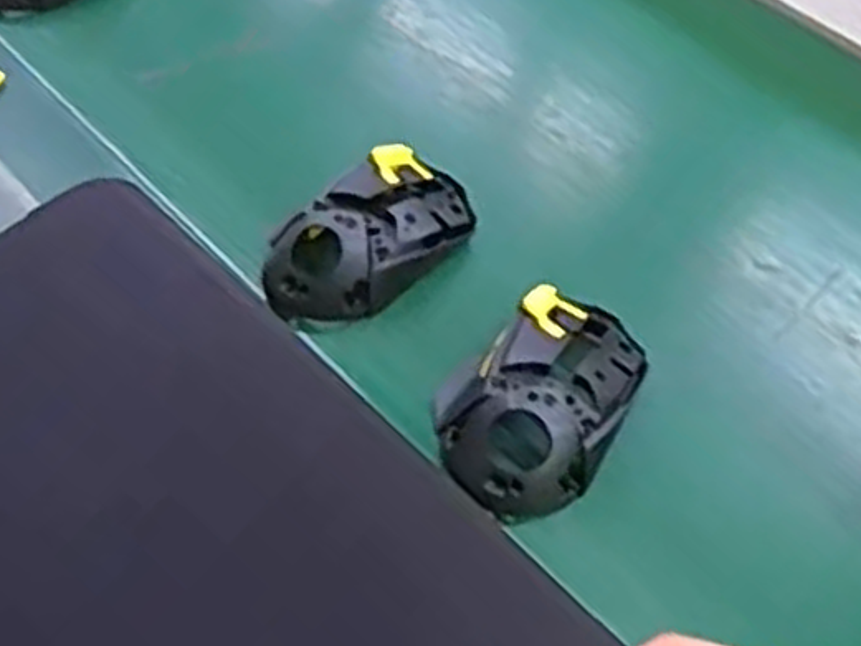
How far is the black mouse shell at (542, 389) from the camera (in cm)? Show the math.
Edges: (618, 318), (467, 494)
Physical span: about 10.2 cm
Span in the image = sqrt((618 - 467)^2 + (494 - 318)^2) = 232 px
Focal length: about 1120 px
Distance from the camera = focal length * physical span / span in the image = 1120 * 10.2 / 232 = 49.2 cm
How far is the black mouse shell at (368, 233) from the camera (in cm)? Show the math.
Edges: (278, 315), (446, 173)
Physical span: about 11.0 cm
Span in the image = sqrt((446 - 278)^2 + (315 - 173)^2) = 220 px
Distance from the camera = focal length * physical span / span in the image = 1120 * 11.0 / 220 = 56.0 cm
